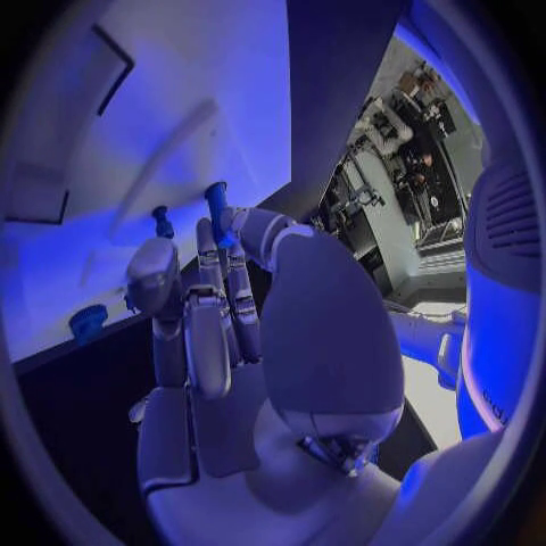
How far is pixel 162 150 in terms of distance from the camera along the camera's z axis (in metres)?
0.063

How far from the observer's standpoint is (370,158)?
1964 millimetres

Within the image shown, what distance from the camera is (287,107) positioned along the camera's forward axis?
0.296ft

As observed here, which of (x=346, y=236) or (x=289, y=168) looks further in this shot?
(x=346, y=236)

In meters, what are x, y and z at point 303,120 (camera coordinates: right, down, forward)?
(0.031, -0.111, 0.111)

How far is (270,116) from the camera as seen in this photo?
0.300 ft

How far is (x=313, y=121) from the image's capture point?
11.8cm

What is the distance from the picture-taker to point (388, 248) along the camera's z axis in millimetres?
2281

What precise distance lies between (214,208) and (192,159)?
36mm

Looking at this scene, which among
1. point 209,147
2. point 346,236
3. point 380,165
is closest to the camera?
point 209,147

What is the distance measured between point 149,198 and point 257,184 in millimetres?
119

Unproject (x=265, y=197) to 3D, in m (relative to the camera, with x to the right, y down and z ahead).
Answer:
(-0.005, -0.088, 0.213)

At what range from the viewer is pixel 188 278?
1.045ft

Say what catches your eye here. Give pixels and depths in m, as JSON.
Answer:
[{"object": "blue peg", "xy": [216, 204], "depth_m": 0.113}]

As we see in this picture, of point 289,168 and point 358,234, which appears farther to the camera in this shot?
point 358,234

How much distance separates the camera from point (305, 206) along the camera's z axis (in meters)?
0.404

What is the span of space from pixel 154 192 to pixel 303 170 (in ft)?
0.637

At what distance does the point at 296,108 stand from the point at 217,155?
70mm
